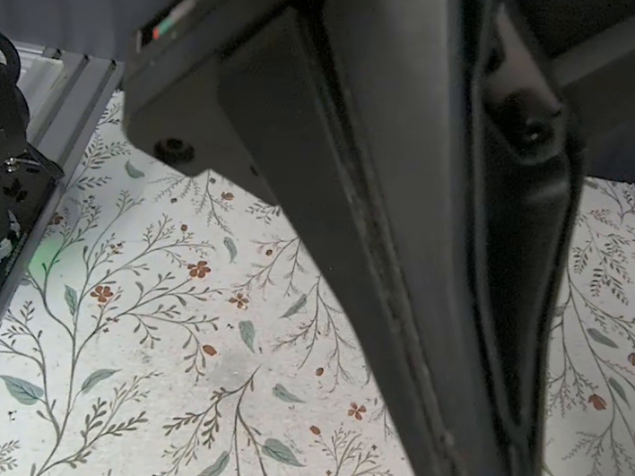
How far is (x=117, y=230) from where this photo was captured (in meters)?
0.541

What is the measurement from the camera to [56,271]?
497 mm

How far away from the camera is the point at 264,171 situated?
0.099 meters

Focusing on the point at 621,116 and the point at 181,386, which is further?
the point at 181,386

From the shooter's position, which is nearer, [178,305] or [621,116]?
[621,116]

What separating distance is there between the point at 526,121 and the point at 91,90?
0.655 meters

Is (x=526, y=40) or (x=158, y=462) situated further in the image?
(x=158, y=462)

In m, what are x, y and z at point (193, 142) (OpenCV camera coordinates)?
(-0.024, -0.017, 0.125)

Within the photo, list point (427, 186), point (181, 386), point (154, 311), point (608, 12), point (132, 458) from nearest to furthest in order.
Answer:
point (427, 186) < point (608, 12) < point (132, 458) < point (181, 386) < point (154, 311)

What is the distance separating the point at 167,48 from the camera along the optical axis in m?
0.117

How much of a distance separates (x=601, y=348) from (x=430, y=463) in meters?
0.513

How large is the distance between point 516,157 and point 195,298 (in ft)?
1.355

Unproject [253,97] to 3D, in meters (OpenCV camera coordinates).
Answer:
(-0.010, -0.021, 0.101)

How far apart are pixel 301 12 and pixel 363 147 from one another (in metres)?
0.024

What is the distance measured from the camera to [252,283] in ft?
1.705

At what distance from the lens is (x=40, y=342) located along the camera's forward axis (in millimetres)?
447

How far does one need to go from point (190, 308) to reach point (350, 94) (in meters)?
0.420

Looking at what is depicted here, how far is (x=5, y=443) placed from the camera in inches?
15.31

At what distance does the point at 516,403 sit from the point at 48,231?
0.507 meters

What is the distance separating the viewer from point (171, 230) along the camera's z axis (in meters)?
0.552

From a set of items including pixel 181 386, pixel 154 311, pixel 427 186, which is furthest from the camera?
pixel 154 311

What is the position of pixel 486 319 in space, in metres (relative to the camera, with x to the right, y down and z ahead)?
(0.024, 0.011, 0.084)

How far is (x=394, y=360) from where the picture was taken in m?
0.084
